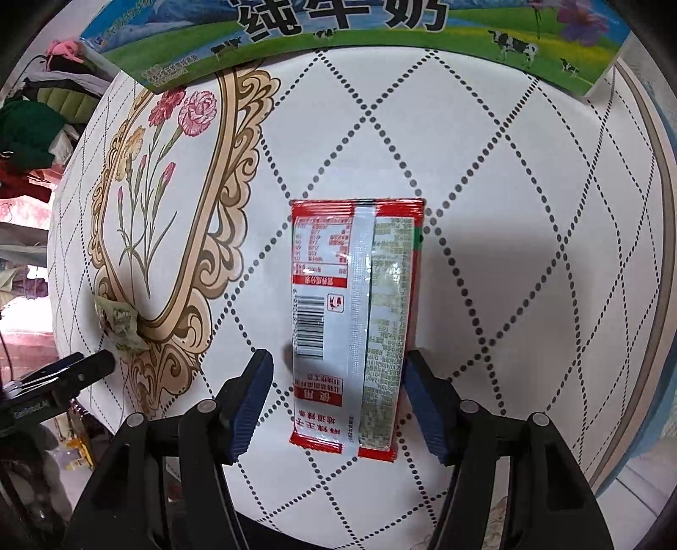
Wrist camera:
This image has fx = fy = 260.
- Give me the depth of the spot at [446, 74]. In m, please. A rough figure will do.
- 0.09 m.
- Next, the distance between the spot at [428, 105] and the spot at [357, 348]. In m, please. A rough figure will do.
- 0.12 m.
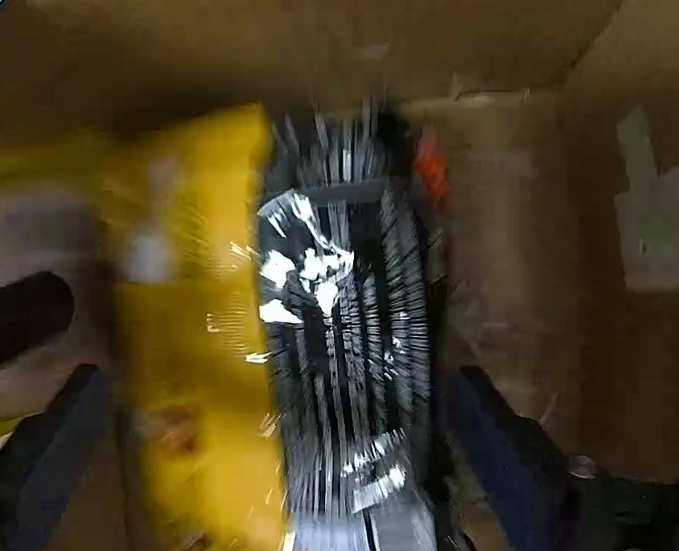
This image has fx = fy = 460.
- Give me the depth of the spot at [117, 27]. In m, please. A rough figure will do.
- 0.11 m.
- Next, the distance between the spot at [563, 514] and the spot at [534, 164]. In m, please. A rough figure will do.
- 0.15 m.
